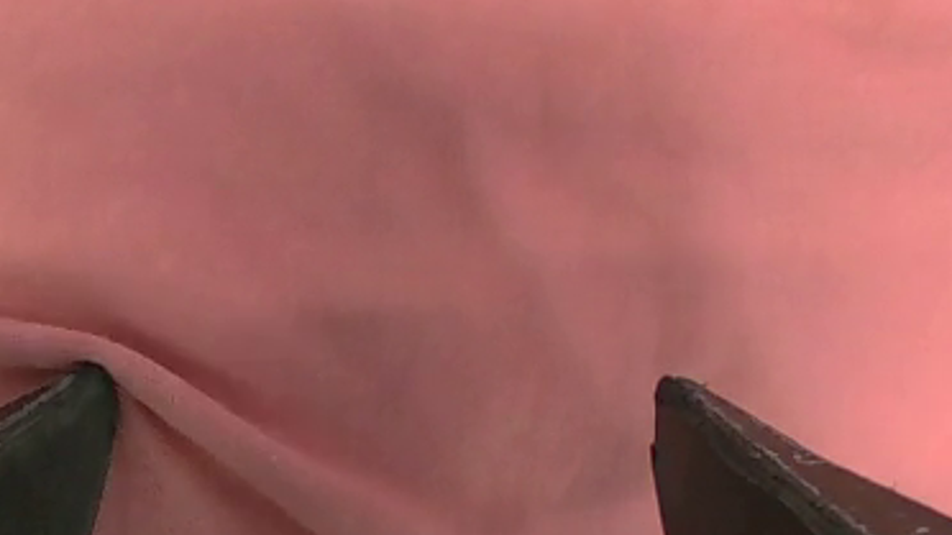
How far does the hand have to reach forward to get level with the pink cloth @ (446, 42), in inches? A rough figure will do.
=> 2 in
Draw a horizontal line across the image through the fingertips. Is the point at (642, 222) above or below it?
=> Above
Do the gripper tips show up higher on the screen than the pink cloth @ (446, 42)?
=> No
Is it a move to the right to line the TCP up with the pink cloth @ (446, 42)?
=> Yes
